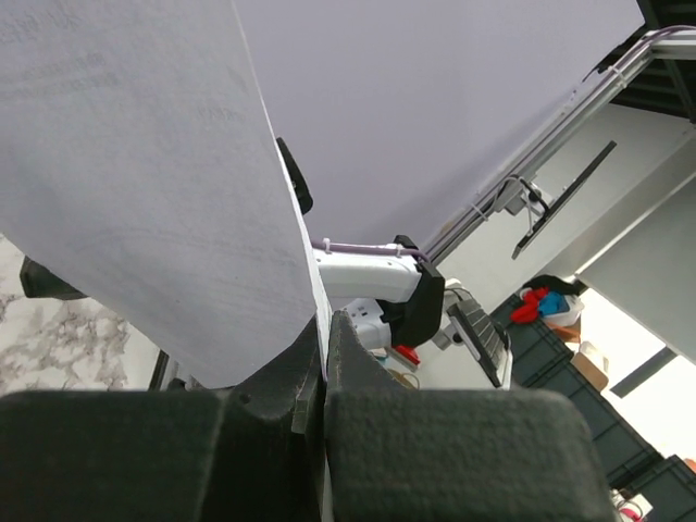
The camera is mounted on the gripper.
(1) Estimate how far pixel <16, 358> lies from pixel <120, 401> in the physical scene. Use cm.
Solution: 60 centimetres
(2) Estimate how far pixel <550, 48> lies from pixel <345, 188> in the physical scene. Use cm.
Solution: 42 centimetres
(3) Estimate how far pixel <651, 45> lies from pixel <645, 156> in the physical scene. Use cm.
Solution: 235 centimetres
(4) How far from the camera would you say pixel <645, 156> is? Use cm.
Solution: 263 centimetres
(5) In this picture, how far from the camera is pixel <651, 45>? Use cm.
Solution: 71 centimetres
